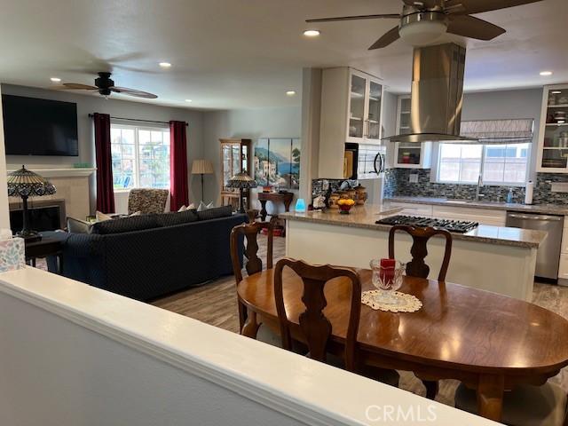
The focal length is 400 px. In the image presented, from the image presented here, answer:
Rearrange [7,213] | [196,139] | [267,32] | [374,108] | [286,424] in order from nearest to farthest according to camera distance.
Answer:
[286,424] → [7,213] → [267,32] → [374,108] → [196,139]

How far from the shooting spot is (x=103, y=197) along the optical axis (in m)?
7.15

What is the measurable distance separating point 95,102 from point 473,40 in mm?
6158

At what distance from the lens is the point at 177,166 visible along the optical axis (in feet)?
27.7

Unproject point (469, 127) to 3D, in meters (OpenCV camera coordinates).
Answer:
(2.64, -1.22, 5.77)

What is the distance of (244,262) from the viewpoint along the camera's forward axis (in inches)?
211

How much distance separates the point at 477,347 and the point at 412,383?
1305 millimetres

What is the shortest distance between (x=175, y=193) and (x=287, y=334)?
23.5 feet

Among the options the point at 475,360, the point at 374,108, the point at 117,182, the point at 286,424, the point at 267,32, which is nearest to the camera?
the point at 286,424

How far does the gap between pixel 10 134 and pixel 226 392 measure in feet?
21.3

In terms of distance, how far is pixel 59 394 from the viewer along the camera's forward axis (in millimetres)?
1493

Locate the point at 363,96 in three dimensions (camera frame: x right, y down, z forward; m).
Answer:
(0.90, -1.32, 4.58)

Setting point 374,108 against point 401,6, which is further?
point 374,108

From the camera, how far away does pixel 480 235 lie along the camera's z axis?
3.00 metres

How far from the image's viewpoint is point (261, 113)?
8219 mm

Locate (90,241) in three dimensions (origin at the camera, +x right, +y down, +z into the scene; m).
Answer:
(-1.68, 0.25, 3.52)

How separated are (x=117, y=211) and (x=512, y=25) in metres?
6.76

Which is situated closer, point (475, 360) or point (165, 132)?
point (475, 360)

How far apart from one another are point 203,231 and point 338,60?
2.25 meters

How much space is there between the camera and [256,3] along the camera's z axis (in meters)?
2.51

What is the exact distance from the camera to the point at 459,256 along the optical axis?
3.14 m

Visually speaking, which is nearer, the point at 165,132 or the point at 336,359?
the point at 336,359

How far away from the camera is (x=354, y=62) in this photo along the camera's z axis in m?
4.05
